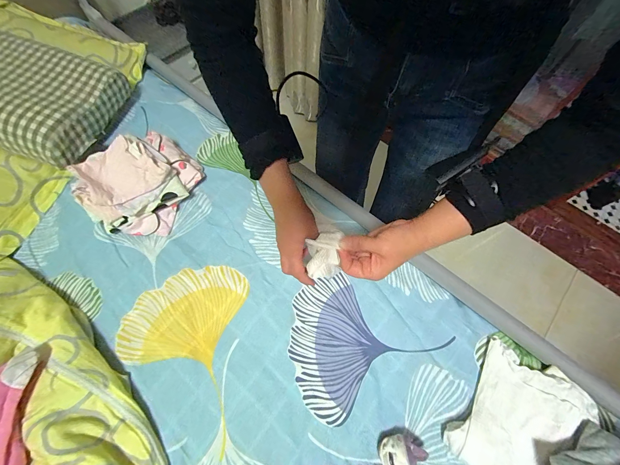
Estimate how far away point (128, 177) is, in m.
0.56
